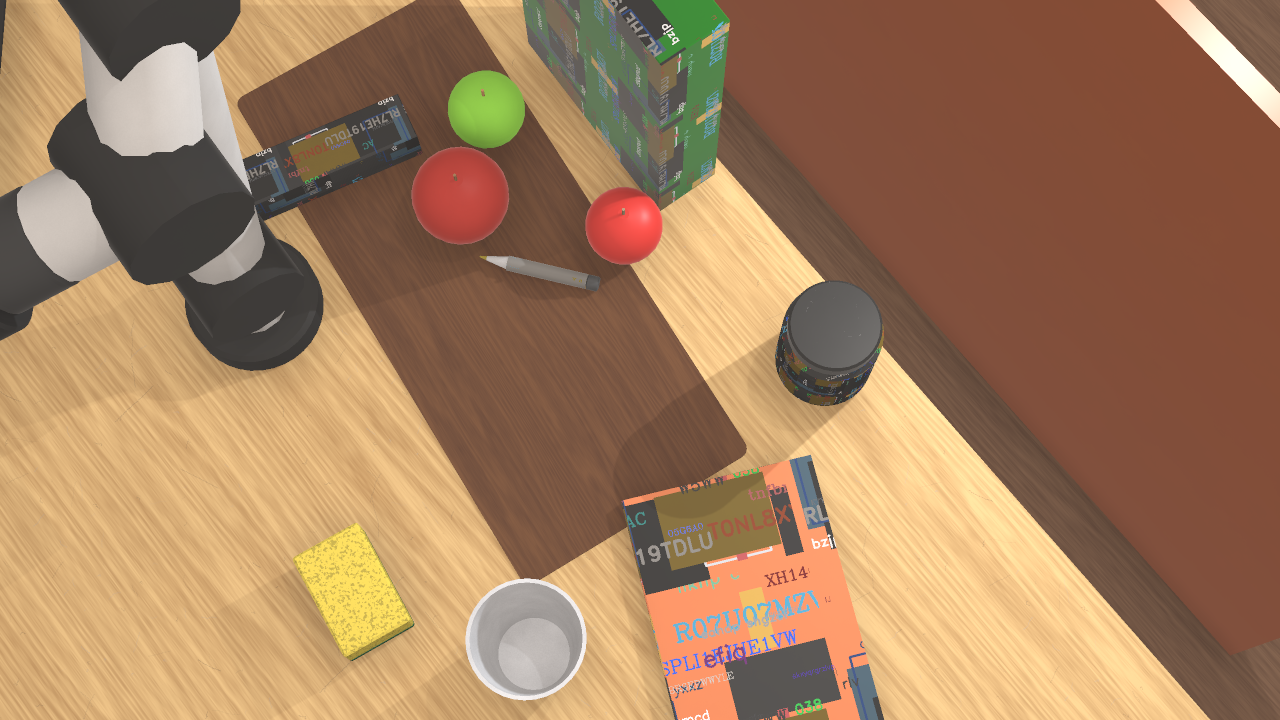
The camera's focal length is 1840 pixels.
Give me the depth of the surface at (85, 11).
[A] 60 cm
[B] 98 cm
=> B
What is the depth value of the cup at (526, 639)?
[A] 99 cm
[B] 144 cm
=> B
How far away from the viewer does the surface at (337, 595) sit?
[A] 1161 cm
[B] 142 cm
[C] 577 cm
[D] 286 cm
=> B
Camera-to-jar at (829, 343) range?
[A] 140 cm
[B] 72 cm
[C] 37 cm
=> A
Less than 74 cm between the lens and the marker at (546, 272)?
[A] No
[B] Yes
=> A
